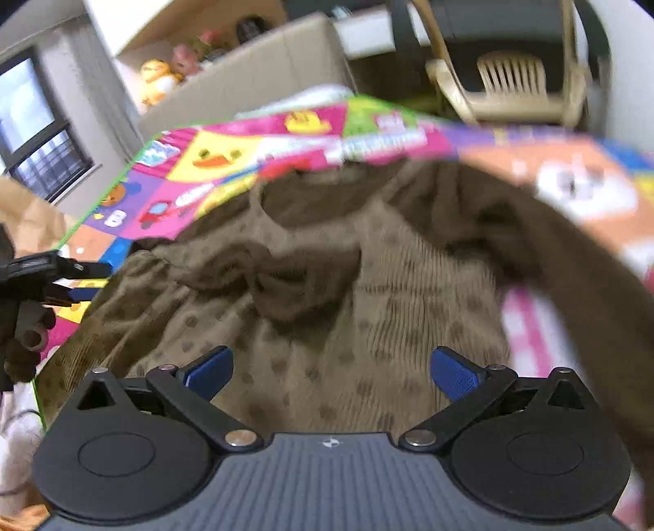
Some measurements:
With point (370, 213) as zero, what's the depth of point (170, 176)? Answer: 0.354 meters
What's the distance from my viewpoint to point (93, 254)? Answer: 0.420 meters
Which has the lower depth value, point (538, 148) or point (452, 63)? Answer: Point (538, 148)
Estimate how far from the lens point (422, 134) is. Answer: 0.401 meters
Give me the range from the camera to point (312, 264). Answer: 0.207 meters
